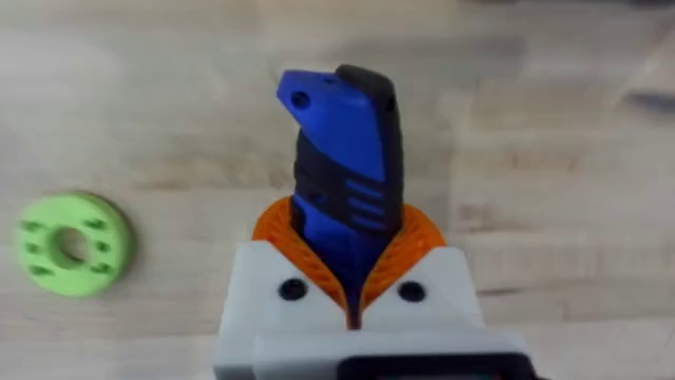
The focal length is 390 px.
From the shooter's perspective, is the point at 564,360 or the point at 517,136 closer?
the point at 517,136

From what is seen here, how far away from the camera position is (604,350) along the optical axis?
0.389 meters

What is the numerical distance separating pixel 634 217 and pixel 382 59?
0.286m

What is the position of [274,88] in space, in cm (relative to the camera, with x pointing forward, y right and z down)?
(33.1, -5.7, -8.3)

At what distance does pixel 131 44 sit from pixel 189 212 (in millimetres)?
148

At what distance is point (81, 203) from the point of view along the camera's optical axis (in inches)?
12.61

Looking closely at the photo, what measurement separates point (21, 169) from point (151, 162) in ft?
0.362

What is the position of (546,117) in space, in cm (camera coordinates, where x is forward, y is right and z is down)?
(34.9, 18.5, -6.0)

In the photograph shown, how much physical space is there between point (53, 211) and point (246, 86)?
19.1cm

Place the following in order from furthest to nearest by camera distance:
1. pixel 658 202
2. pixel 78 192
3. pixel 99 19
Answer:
pixel 658 202 → pixel 78 192 → pixel 99 19

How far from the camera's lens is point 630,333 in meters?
0.388

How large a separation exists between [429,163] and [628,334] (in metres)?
0.271

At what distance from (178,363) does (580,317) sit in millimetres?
395

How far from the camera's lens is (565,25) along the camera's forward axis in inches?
13.12

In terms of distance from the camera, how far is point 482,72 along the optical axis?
0.338 meters

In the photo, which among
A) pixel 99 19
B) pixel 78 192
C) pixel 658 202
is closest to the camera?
pixel 99 19

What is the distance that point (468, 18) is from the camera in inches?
12.92

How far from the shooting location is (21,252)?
32.5 centimetres

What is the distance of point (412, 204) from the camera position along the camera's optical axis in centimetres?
35.7

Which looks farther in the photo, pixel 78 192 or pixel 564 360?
pixel 564 360

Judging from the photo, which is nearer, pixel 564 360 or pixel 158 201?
pixel 158 201

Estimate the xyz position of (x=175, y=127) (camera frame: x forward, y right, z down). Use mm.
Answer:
(333, -143, -49)

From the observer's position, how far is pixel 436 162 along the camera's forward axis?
0.351 meters
